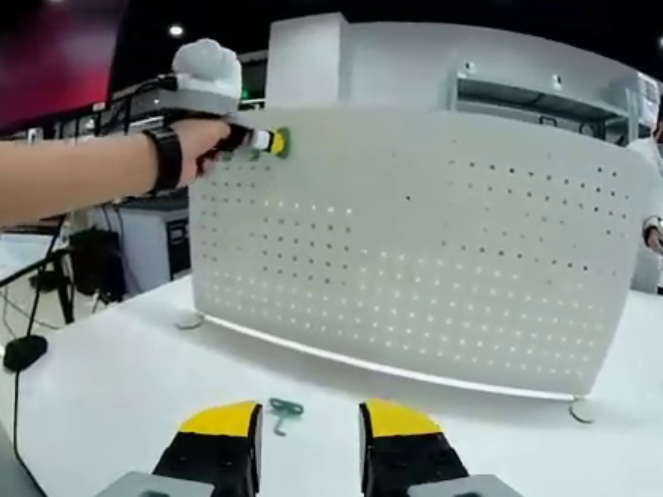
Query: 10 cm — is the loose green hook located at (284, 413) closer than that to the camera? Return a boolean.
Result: false
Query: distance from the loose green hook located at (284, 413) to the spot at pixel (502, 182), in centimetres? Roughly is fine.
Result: 39 cm
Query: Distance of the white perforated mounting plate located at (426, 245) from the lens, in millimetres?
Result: 396 mm
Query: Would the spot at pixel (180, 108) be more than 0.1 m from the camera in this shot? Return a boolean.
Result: true
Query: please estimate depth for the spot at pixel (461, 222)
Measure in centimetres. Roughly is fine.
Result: 37 cm
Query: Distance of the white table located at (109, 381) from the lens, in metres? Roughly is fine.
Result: 0.34 m
